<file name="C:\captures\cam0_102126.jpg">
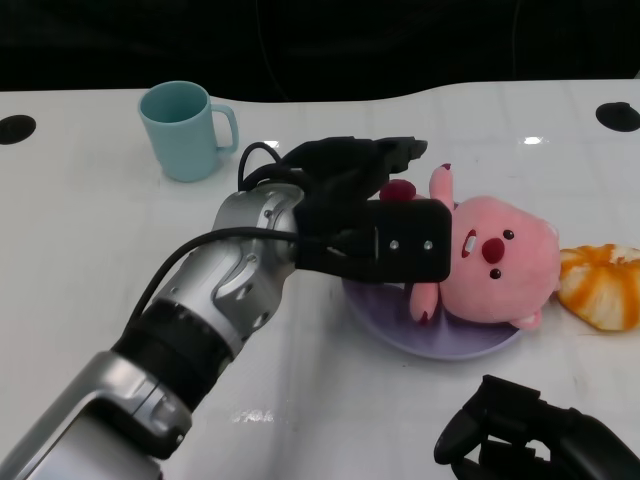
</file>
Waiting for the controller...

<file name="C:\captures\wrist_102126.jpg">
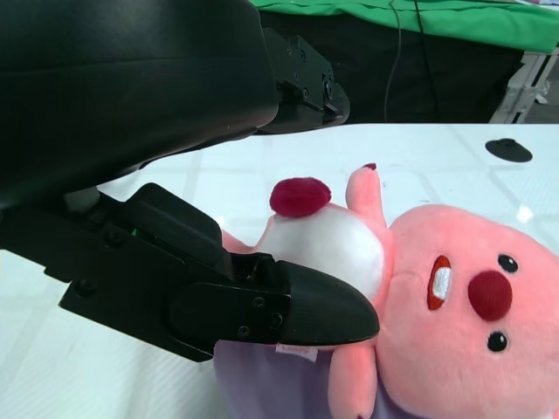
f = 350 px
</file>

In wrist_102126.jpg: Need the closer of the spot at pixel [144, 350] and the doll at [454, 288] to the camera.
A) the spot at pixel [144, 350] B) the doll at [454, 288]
B) the doll at [454, 288]
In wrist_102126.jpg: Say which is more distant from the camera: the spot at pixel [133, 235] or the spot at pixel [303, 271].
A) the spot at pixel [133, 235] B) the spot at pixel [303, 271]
B) the spot at pixel [303, 271]
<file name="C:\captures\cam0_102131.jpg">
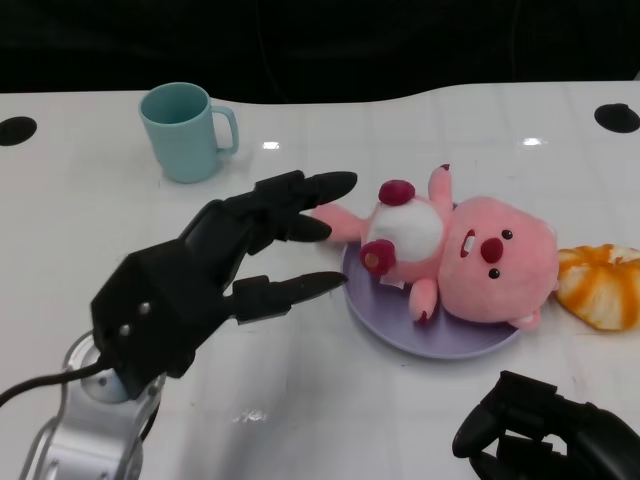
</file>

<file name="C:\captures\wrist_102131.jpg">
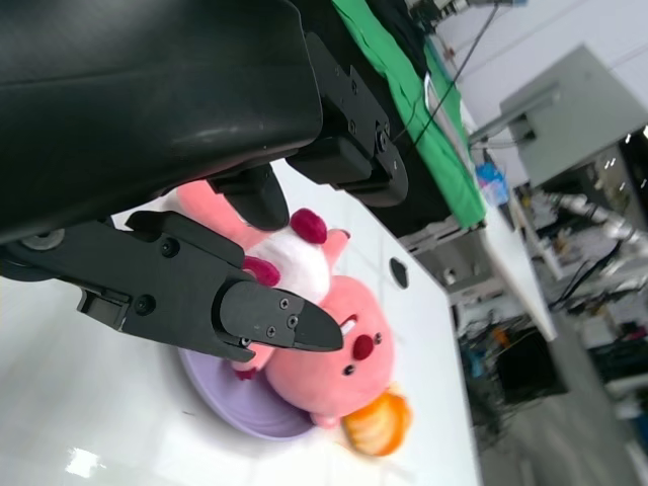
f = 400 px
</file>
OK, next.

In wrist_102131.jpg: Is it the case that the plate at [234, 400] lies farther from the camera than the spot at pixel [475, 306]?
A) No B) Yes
A) No
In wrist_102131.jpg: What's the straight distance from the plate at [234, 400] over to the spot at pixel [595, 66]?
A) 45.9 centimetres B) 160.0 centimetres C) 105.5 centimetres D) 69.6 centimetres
B) 160.0 centimetres
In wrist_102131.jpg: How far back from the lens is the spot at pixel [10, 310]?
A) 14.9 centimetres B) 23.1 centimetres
B) 23.1 centimetres
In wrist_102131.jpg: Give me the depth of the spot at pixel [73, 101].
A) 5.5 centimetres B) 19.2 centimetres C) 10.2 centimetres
A) 5.5 centimetres
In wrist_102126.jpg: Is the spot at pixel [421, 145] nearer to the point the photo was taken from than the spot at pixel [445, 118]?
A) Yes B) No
A) Yes
